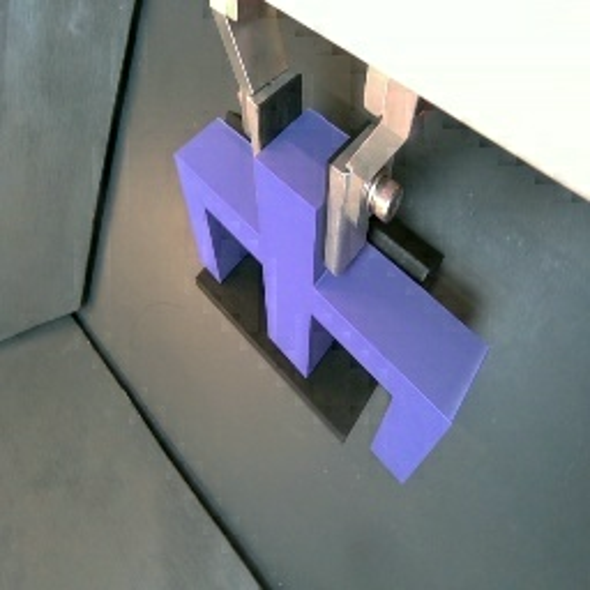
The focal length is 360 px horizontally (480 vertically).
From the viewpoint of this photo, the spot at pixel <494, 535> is 19.7 cm away.
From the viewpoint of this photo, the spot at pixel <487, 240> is 18.1 cm away.
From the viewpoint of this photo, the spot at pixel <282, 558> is 27.8 cm away.
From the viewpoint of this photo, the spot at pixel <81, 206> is 32.2 cm away.
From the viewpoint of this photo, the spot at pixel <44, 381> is 35.3 cm away.
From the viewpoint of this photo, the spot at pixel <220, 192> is 17.1 cm away.
